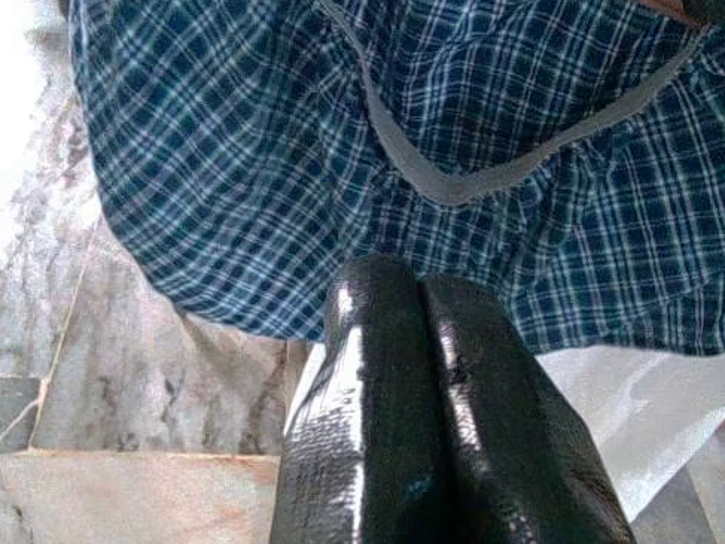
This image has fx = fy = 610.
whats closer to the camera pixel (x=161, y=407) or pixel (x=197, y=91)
Pixel (x=197, y=91).
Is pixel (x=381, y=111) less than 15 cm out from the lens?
No.
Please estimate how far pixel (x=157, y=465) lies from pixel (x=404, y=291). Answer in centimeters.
77.1 cm.
